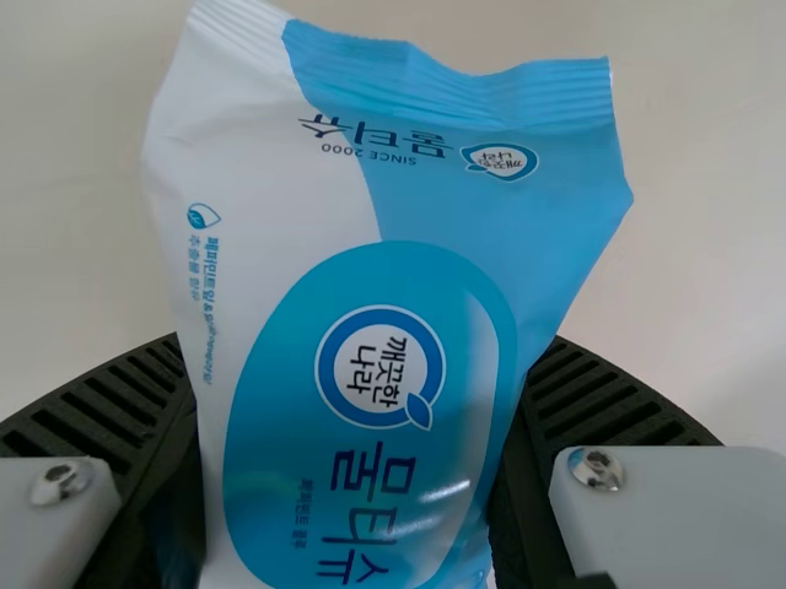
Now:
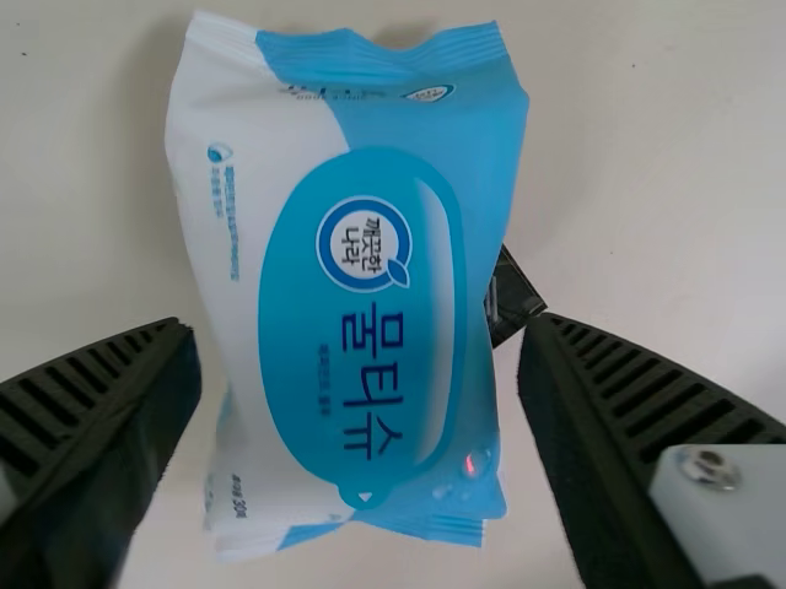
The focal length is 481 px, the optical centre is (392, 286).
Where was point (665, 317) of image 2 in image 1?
[666, 316]
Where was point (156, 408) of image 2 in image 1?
on the gripper
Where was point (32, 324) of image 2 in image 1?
[155, 271]
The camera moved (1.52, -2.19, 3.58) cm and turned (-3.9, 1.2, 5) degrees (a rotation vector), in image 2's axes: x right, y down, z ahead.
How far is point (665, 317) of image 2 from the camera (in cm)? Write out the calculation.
Match in image 1: (666, 316)
Lens distortion: small
Corrected for the turn = (666, 316) rotated by (3.9, -1.2, -5) degrees = (653, 260)
Disparity in y = 260 - 317 = -57 px
Pixels from centre = 260 - 286 = -26 px
Depth = (focal length · move down - pixels from centre · move ahead) / disparity = (481 · (-2.19) - (-26) · 3.58) / (-57) = (-1053.39 - (-93.08)) / (-57) = -960.31 / (-57) = 16.8 cm
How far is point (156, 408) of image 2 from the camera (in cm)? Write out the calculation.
Match in image 1: it moves with the camera, so can't triangulate
Depth ≈ 9.5 cm
